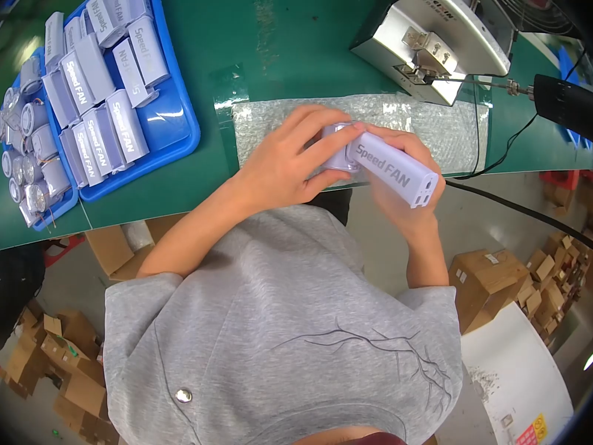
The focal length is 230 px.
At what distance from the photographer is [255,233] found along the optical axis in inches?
14.19

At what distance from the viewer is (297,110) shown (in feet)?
0.708

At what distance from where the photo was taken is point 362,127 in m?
0.212

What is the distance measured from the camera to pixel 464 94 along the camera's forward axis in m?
0.258

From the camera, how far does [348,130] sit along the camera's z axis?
0.680ft

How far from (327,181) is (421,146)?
111 mm

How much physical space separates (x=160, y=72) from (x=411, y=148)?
287 mm

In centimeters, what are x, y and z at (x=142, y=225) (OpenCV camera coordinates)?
(-72.7, 2.1, 90.6)

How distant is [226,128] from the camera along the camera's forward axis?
0.263 meters

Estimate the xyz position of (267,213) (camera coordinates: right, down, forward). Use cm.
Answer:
(-4.8, -1.5, 37.4)

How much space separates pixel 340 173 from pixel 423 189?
0.103 meters

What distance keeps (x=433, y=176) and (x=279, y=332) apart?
0.188 m

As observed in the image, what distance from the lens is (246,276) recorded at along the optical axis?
0.277 m

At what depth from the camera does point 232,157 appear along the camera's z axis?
28.3 cm

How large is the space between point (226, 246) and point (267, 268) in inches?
4.88

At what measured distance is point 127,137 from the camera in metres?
0.221

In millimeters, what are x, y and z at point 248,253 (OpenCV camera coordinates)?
(-63, 41, 294)

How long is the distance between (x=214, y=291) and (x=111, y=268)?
32.06 inches
